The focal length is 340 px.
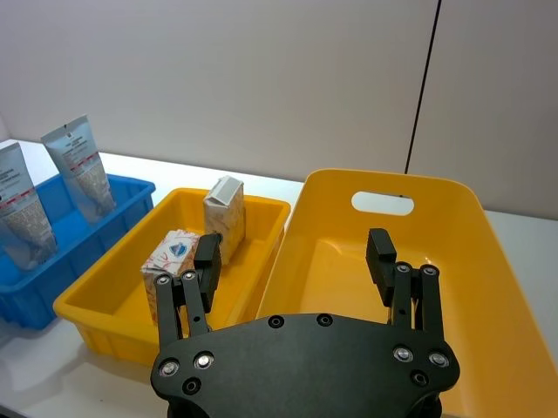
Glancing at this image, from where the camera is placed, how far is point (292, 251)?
40.1 cm

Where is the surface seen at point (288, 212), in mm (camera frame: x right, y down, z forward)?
(10, 7, 457)

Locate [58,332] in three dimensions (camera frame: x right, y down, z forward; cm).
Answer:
(-25.2, 14.2, 38.7)

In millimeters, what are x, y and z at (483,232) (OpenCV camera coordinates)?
(217, 27, 363)

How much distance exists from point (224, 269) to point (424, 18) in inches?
17.17

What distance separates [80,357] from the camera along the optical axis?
0.362 m

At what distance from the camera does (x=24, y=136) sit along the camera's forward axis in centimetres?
85.8

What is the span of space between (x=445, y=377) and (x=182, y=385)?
0.260ft

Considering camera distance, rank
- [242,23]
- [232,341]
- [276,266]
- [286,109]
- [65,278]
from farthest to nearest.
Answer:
1. [286,109]
2. [242,23]
3. [65,278]
4. [276,266]
5. [232,341]

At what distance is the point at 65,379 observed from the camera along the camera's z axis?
34.3 centimetres

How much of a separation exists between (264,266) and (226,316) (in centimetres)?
8.2

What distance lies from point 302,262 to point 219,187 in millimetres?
148

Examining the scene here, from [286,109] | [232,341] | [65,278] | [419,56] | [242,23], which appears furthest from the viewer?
[286,109]

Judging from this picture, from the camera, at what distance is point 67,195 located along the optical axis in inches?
22.50

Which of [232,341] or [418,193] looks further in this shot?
[418,193]

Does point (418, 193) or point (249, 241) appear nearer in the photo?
point (418, 193)

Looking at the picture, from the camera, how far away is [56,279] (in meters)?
0.389

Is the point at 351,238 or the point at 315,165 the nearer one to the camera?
the point at 351,238

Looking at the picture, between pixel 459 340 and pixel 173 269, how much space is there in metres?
0.307

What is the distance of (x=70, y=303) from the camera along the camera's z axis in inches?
13.31

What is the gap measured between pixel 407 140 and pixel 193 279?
1.650 feet

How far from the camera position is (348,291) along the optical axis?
0.436 meters

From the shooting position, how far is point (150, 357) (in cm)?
33.6
